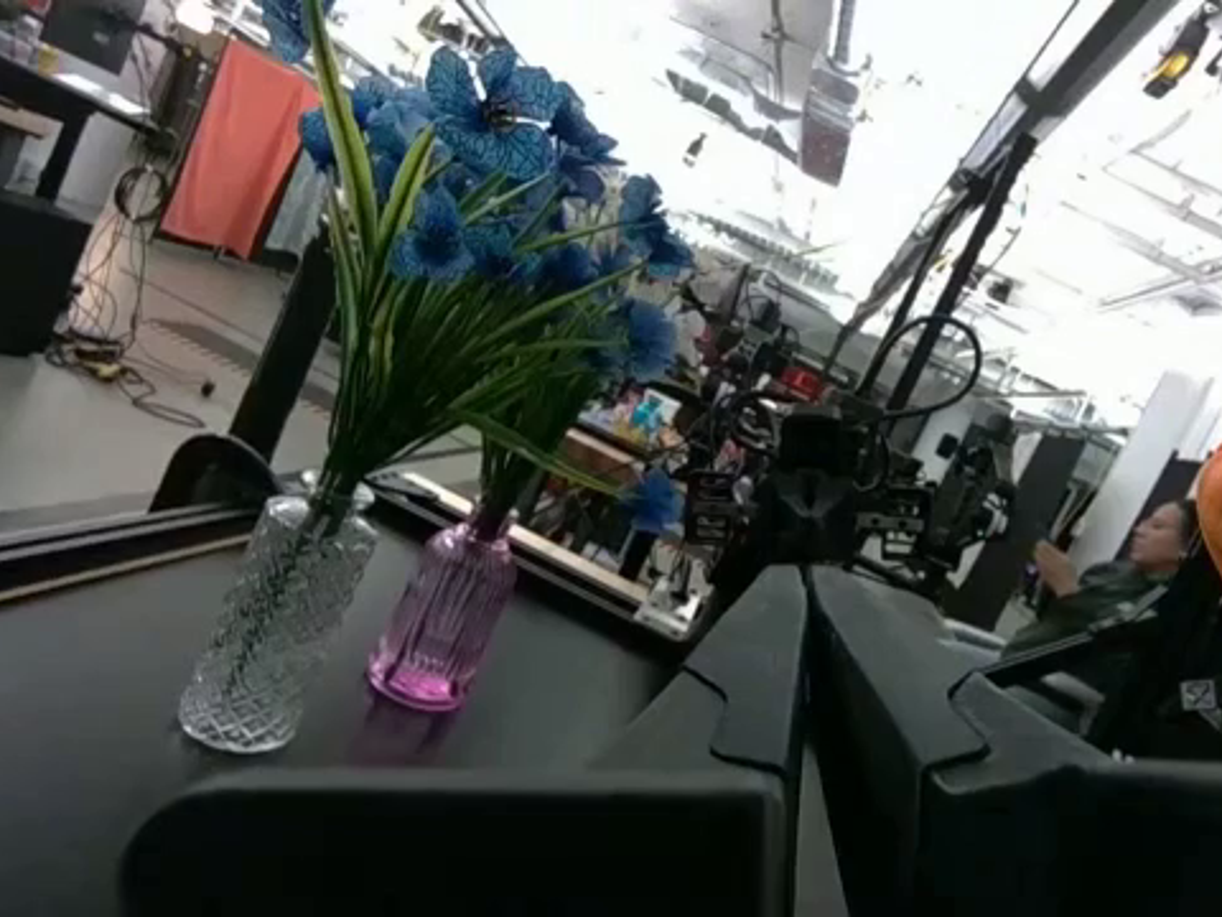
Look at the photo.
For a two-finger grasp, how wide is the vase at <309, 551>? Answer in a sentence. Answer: That'd be about 0.051 m.
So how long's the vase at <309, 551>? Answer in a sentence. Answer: My estimate is 0.133 m.
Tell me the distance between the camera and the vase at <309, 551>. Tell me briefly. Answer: Roughly 0.386 m from the viewpoint.
